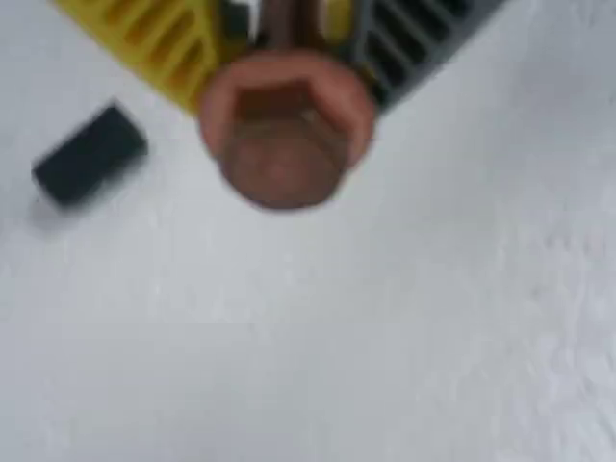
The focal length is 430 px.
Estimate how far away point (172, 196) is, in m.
0.283
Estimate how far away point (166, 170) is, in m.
0.284
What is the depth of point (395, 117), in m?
0.310
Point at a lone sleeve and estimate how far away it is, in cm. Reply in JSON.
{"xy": [89, 155], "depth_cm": 26.0}
